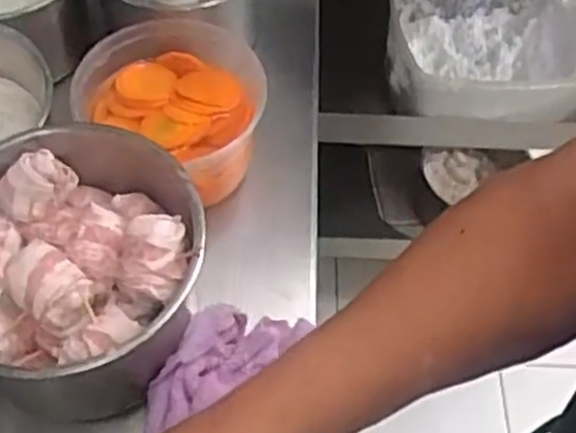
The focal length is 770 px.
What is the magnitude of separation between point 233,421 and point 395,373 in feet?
0.273

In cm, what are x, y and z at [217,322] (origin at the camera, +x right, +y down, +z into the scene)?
(-4.6, 6.9, 51.0)

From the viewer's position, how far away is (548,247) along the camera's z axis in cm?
38.7

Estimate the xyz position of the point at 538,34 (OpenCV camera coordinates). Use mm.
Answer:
(359, -261, 1101)

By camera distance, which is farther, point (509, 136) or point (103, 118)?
point (509, 136)

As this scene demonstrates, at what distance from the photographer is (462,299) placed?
0.392 metres

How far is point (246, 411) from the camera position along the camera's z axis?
0.381 meters

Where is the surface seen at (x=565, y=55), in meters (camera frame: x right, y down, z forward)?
(0.393, -0.229, 1.090)

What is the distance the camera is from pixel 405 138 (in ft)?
3.428

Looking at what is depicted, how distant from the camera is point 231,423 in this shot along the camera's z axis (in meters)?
0.379

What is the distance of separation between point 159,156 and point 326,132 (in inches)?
20.87

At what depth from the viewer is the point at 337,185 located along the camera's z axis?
1.276 metres

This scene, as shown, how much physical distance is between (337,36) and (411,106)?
22.2 centimetres

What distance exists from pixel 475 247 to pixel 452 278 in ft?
0.063

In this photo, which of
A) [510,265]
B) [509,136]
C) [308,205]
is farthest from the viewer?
[509,136]

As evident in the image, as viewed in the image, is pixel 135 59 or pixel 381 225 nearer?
pixel 135 59

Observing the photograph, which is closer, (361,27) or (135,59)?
(135,59)

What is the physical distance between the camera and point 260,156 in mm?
675

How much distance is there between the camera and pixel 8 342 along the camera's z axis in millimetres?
490

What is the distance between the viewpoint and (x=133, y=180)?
1.769 feet

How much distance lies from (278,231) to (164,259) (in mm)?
239

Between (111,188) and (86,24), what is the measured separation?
21.4 cm

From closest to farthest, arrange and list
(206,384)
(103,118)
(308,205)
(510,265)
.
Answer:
(510,265), (206,384), (103,118), (308,205)
